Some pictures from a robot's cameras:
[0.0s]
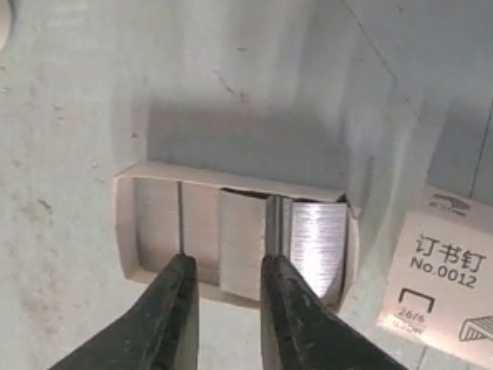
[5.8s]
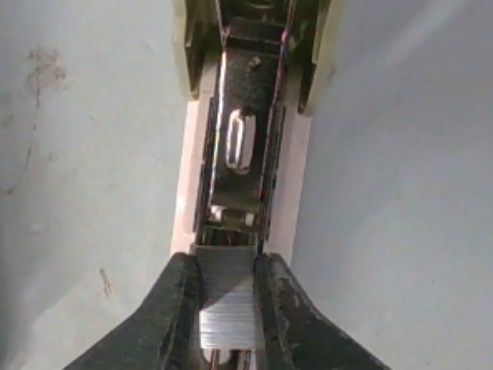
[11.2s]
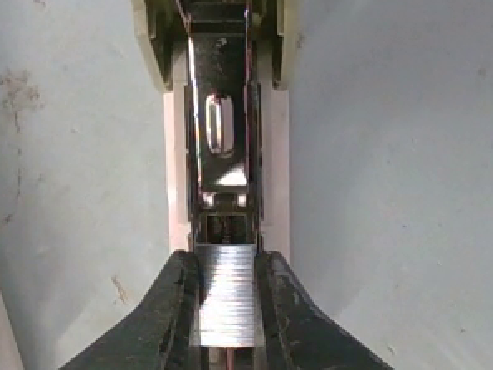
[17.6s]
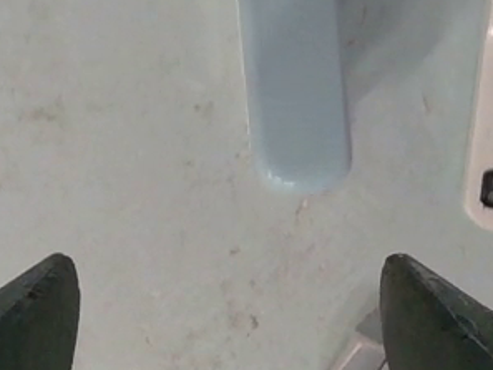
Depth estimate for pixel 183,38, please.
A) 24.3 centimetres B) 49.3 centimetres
A
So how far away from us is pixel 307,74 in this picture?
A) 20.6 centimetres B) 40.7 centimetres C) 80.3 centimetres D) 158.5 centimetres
A
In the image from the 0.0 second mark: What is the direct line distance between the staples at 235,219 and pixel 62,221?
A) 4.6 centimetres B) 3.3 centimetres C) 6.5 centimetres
C
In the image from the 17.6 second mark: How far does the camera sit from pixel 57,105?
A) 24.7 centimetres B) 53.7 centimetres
A
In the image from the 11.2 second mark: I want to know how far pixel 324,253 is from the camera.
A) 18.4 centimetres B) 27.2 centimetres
A
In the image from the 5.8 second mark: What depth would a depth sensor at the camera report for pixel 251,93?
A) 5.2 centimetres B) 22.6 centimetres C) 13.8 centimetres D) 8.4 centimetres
C
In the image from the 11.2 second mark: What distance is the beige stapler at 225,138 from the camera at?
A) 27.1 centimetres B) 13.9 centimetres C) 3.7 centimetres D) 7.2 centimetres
B
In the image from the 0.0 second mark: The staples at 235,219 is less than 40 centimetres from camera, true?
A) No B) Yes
B
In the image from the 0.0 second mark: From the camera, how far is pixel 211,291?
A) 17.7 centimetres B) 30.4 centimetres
A
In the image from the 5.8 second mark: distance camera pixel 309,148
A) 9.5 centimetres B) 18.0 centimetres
B
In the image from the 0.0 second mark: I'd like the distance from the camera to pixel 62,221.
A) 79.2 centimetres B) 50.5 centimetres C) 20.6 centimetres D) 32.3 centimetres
C
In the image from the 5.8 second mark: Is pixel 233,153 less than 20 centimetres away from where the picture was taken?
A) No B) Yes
B
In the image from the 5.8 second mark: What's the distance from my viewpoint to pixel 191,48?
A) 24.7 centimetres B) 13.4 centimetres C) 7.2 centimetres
B
